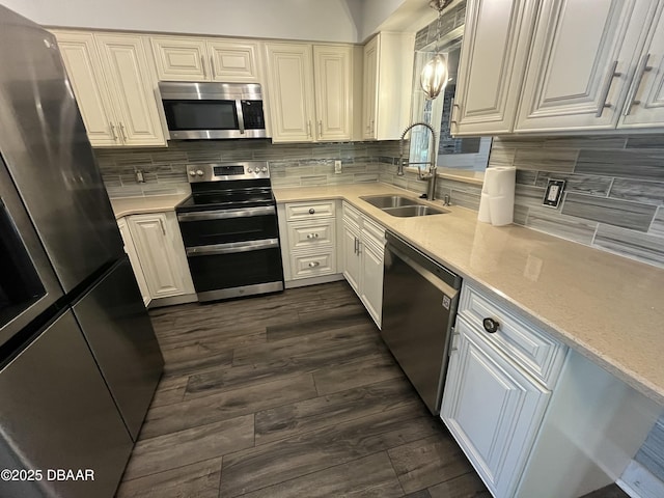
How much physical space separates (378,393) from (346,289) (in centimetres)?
122

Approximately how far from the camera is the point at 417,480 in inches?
46.6

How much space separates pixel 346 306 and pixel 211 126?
1.92m

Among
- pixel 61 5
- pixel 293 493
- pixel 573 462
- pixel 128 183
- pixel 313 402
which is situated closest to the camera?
pixel 573 462

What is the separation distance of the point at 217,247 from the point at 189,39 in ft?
5.43

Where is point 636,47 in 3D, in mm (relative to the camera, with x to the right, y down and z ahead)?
(823, -545, 726)

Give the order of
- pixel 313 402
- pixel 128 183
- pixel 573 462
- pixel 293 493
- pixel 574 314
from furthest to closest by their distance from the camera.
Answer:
1. pixel 128 183
2. pixel 313 402
3. pixel 293 493
4. pixel 573 462
5. pixel 574 314

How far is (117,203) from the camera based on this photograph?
92.9 inches

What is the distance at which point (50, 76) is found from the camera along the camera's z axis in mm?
1041

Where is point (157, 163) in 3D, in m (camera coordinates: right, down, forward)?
(-1.67, -0.82, 2.57)

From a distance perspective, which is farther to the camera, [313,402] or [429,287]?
[313,402]

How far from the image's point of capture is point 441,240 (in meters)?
1.30

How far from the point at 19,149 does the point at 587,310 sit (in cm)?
180

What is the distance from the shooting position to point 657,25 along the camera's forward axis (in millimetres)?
689

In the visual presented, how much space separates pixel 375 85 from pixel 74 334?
250 centimetres

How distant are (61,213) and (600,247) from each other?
2.15m

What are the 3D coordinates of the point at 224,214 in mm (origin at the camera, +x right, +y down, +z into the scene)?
(-903, -292, 2260)

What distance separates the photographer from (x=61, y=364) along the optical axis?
3.01ft

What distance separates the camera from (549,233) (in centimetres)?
132

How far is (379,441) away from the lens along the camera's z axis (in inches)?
52.9

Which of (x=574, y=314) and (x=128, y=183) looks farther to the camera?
(x=128, y=183)

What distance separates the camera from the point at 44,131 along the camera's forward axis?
3.20 ft

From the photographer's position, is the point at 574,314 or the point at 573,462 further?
the point at 573,462
